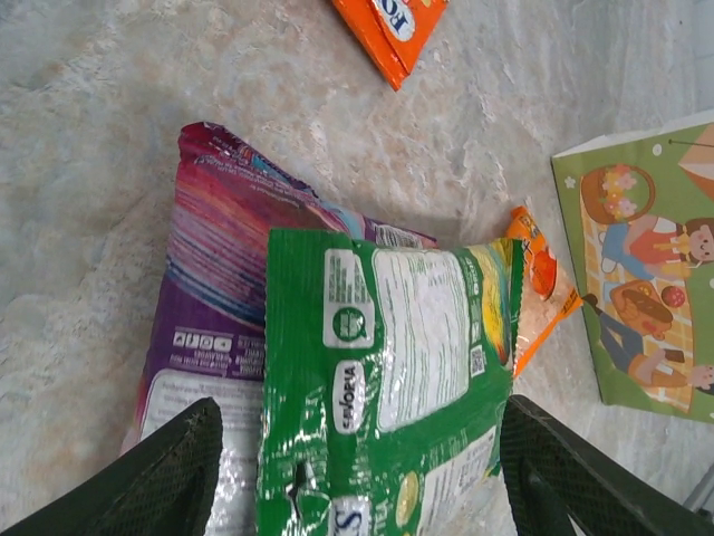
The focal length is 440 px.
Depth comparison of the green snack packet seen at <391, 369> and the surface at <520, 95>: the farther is the surface at <520, 95>.
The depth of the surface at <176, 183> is 13.2 centimetres.
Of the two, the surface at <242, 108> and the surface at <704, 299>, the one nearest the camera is the surface at <242, 108>.
